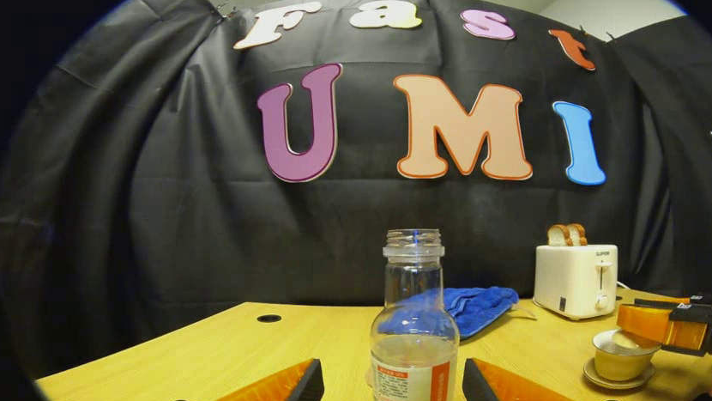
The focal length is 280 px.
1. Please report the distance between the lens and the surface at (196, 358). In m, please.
0.287
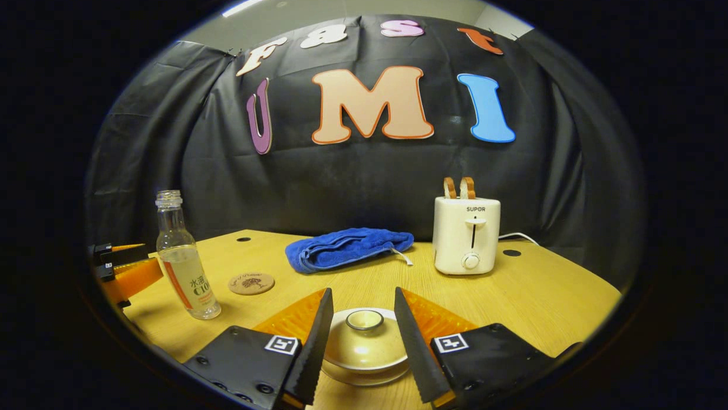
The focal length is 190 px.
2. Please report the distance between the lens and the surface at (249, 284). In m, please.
0.273
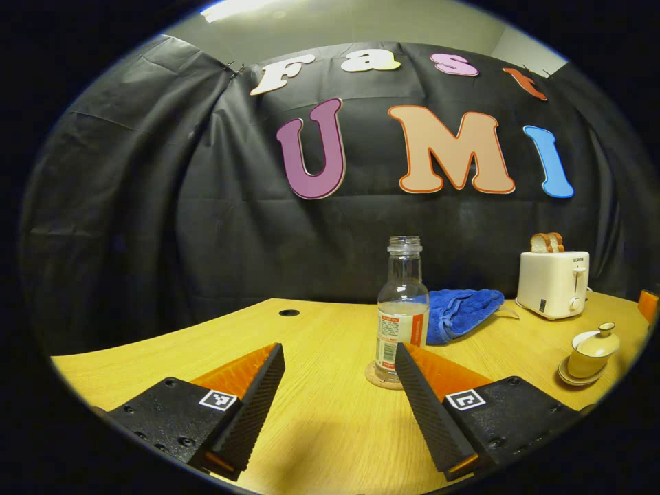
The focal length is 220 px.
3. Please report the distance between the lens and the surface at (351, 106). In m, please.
0.525
